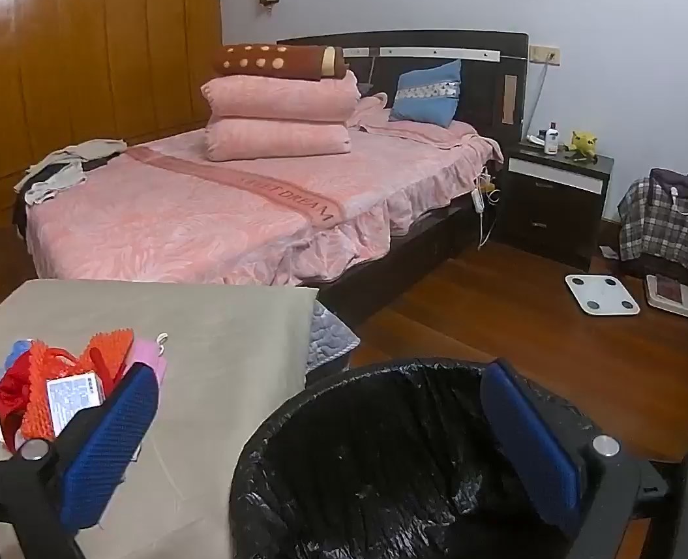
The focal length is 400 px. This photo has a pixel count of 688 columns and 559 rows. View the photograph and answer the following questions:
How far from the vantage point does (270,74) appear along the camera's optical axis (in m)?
1.377

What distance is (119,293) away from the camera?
606mm

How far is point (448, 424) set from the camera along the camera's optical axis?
44.0 centimetres

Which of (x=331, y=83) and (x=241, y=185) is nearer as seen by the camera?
(x=241, y=185)

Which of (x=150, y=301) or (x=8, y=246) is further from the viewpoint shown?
(x=8, y=246)

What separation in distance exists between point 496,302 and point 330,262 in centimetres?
71.1

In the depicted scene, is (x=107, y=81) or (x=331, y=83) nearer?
(x=331, y=83)

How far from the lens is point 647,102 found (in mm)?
1360

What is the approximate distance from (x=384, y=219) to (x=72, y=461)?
1233mm

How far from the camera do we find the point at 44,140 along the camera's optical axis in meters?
2.355

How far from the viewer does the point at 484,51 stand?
178.0cm

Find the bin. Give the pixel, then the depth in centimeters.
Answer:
(385, 496), 42.1 centimeters

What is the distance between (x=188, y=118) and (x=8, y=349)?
3.406 metres

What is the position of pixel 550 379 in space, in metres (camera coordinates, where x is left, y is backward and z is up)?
(-0.632, -1.085, -0.314)

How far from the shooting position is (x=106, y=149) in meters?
1.760

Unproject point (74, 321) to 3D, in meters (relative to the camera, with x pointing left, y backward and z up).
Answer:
(0.427, -0.532, -0.076)

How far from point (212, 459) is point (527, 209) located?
1.724m

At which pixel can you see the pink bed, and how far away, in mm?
(216, 209), 1057 mm

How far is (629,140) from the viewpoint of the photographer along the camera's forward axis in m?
1.502
